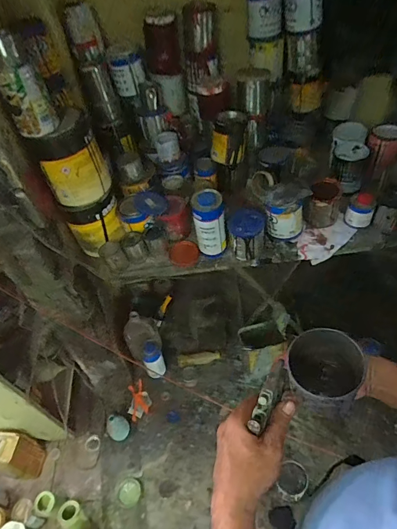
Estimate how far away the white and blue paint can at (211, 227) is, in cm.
102.5
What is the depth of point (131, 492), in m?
1.355
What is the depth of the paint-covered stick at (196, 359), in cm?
162.4
